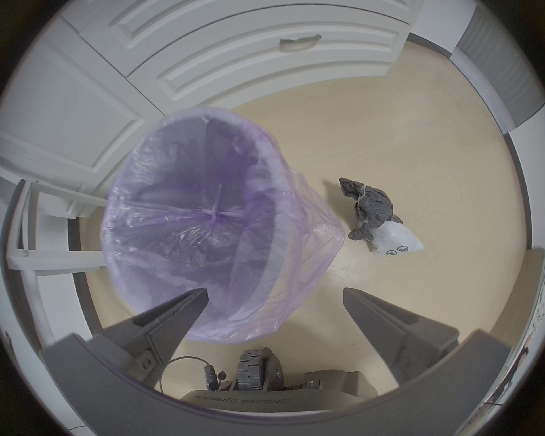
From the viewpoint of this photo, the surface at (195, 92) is 28 centimetres away.
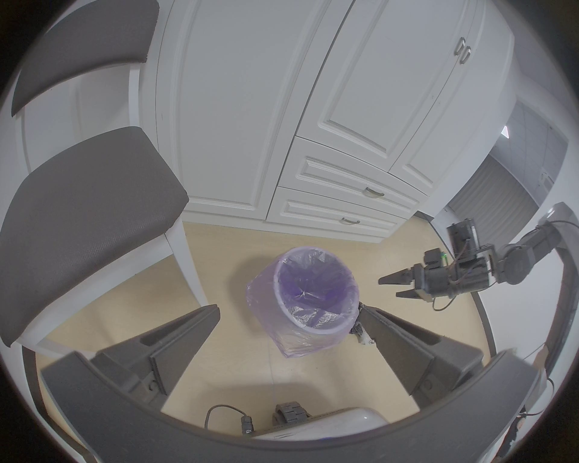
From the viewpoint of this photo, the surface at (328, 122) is 38 centimetres away.
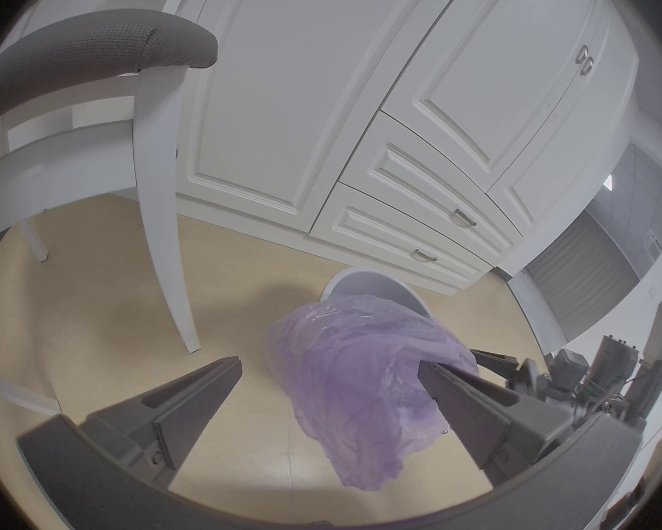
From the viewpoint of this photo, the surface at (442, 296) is 86 centimetres away.
